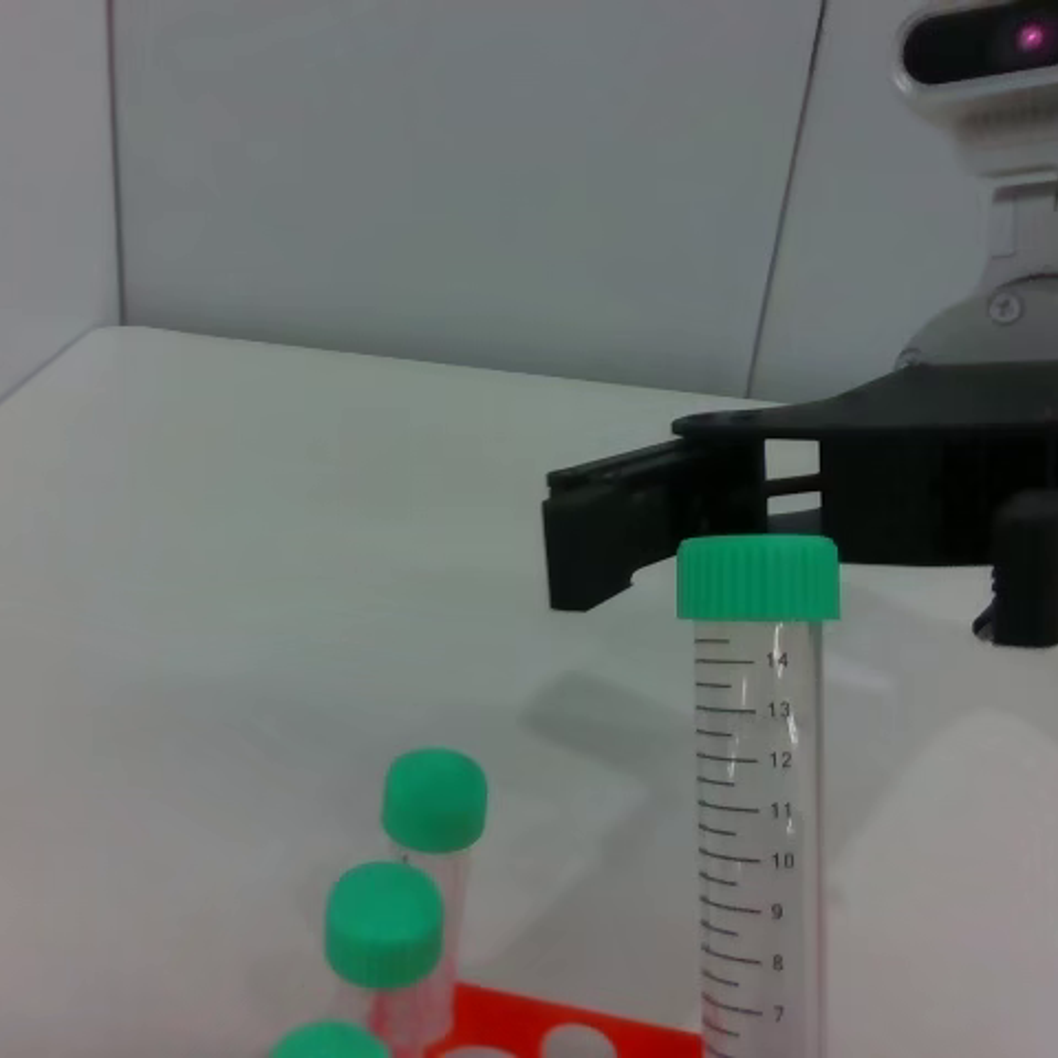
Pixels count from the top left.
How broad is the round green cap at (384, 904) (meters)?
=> 0.020
